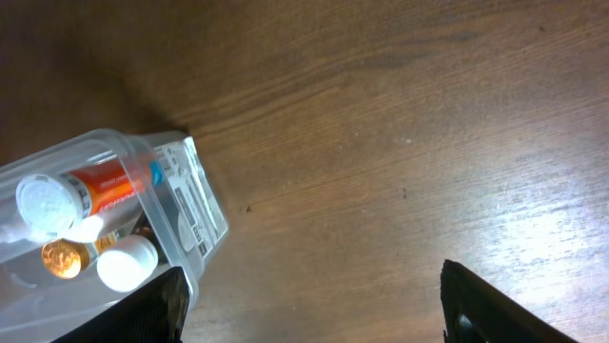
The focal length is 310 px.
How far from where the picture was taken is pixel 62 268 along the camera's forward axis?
27.2cm

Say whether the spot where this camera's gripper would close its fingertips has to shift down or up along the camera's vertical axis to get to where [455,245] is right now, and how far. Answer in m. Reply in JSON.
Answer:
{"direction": "down", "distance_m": 0.031}

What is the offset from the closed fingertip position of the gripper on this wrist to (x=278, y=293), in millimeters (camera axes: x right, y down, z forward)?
(-23, 90, 216)

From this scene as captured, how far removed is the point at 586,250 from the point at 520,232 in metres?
0.052

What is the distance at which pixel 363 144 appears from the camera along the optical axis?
259 mm

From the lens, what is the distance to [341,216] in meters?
0.279

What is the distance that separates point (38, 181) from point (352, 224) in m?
0.222

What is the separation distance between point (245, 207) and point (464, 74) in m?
0.216

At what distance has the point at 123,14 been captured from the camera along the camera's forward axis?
0.265 m

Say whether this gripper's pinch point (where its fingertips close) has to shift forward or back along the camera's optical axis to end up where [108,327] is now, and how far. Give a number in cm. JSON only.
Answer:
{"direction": "back", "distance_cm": 3.4}

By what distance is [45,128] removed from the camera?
1.003 ft

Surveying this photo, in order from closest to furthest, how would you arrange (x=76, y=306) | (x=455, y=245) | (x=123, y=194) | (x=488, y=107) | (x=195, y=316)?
(x=123, y=194), (x=488, y=107), (x=455, y=245), (x=195, y=316), (x=76, y=306)

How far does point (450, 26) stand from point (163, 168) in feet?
0.770

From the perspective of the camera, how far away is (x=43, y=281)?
1.172 feet

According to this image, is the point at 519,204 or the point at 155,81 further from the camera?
the point at 155,81

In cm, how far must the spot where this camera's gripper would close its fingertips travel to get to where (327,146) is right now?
18.0

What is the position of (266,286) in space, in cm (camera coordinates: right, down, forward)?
(-3.5, 11.7, 31.0)

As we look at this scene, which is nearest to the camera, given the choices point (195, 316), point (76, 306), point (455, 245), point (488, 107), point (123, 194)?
point (123, 194)

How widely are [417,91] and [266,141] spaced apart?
13.0 cm

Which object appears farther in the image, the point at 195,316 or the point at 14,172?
the point at 195,316

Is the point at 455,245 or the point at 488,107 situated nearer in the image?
the point at 488,107

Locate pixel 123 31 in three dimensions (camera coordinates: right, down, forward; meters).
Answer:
(-0.157, -0.121, 0.269)

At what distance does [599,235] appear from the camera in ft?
0.812

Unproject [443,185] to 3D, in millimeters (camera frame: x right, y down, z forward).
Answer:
(119, 13, 257)

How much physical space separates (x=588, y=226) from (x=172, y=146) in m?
0.340

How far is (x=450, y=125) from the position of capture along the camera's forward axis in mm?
245

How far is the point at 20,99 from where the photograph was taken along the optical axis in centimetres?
30.3
